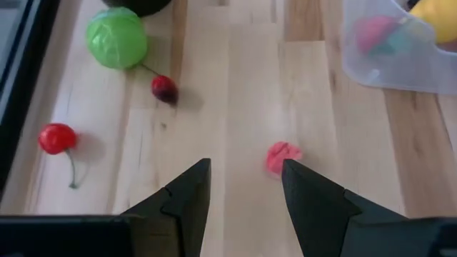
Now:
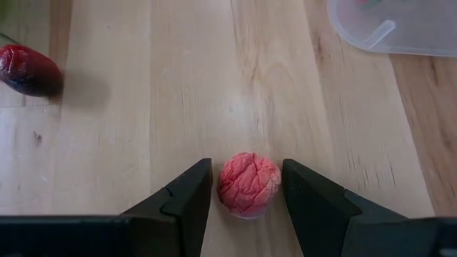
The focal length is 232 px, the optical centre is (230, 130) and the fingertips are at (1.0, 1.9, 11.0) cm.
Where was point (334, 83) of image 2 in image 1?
[342, 105]
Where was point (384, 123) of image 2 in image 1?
[374, 132]
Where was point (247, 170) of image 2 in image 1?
[283, 150]
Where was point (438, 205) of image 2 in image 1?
[406, 191]
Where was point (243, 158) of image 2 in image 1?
[280, 144]
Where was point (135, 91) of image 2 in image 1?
[218, 102]
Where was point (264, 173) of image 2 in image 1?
[293, 153]
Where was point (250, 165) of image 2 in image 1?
[285, 148]
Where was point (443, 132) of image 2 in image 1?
[415, 141]
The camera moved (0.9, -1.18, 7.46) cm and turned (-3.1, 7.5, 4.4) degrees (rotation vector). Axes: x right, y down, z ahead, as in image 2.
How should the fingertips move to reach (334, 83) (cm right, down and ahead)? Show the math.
Same point in image 1: (342, 105)
Lens distortion: small
Corrected for the turn = (342, 105) rotated by (3.1, -7.5, -4.4) degrees = (305, 87)
Disparity in x = 305 - 334 = -29 px
Pixels from centre = 305 - 230 = 75 px
Depth = (focal length × move right - pixels from centre × move ahead) / disparity = (232 × 0.9 - 75 × 7.46) / (-29) = (208.8 - 559.5) / (-29) = -350.7 / (-29) = 12.1 cm
Right of the camera = (x - centre x) × depth / focal length = (334 - 230) × 12.1 / 232 = 5.4 cm
Down from the camera = (y - centre y) × depth / focal length = (83 - 130) × 12.1 / 232 = -2.5 cm
Offset = (right, down, depth) - fingertips = (5.4, -2.5, 12.1) - (1.0, 1.9, 11.0) = (4.4, -4.4, 1.1) cm
Would closing now pinch that exact spot? no
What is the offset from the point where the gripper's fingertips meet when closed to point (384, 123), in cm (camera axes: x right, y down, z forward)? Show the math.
Same point in image 1: (374, 132)
Lens distortion: small
Corrected for the turn = (374, 132) rotated by (3.1, -7.5, -4.4) degrees = (334, 111)
Disparity in x = 334 - 384 = -50 px
Pixels from centre = 334 - 230 = 104 px
Depth = (focal length × move right - pixels from centre × move ahead) / disparity = (232 × 0.9 - 104 × 7.46) / (-50) = (208.8 - 775.84) / (-50) = -567.04 / (-50) = 11.3 cm
Right of the camera = (x - centre x) × depth / focal length = (384 - 230) × 11.3 / 232 = 7.5 cm
Down from the camera = (y - centre y) × depth / focal length = (123 - 130) × 11.3 / 232 = -0.3 cm
Offset = (right, down, depth) - fingertips = (7.5, -0.3, 11.3) - (1.0, 1.9, 11.0) = (6.5, -2.2, 0.3) cm
Would closing now pinch that exact spot? no
